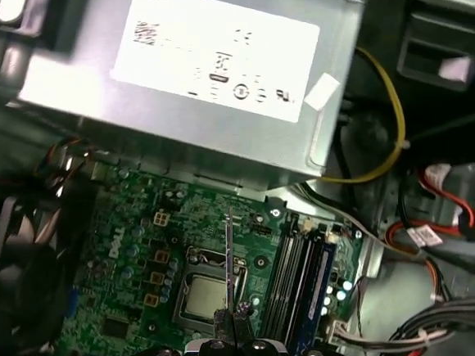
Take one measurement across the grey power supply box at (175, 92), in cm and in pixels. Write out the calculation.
Actual size ~ 13.3 cm
Endpoints: (20, 92), (341, 92)
Apparent size = 341 - 20 = 321 px
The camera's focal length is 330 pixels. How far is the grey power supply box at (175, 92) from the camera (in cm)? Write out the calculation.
Distance = focal length * actual size / apparent size = 330 * 13.3 / 321 = 13.7 cm
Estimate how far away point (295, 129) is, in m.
0.134
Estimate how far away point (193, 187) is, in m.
0.276
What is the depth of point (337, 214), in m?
0.277
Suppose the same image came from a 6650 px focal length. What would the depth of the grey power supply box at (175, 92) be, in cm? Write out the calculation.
Distance = focal length * actual size / apparent size = 6650 * 13.3 / 321 = 275.5 cm
